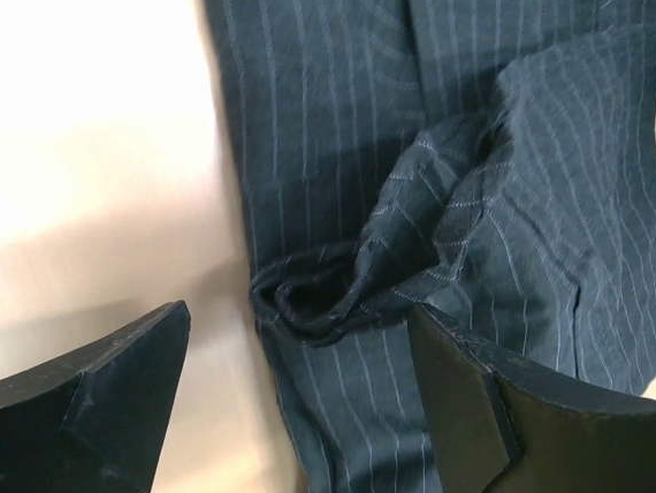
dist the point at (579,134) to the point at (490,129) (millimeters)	65
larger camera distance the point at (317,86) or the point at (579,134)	point at (579,134)
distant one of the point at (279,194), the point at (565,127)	point at (565,127)
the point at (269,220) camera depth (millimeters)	171
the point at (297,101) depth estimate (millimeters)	167
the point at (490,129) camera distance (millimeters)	172
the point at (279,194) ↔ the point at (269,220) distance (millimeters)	11
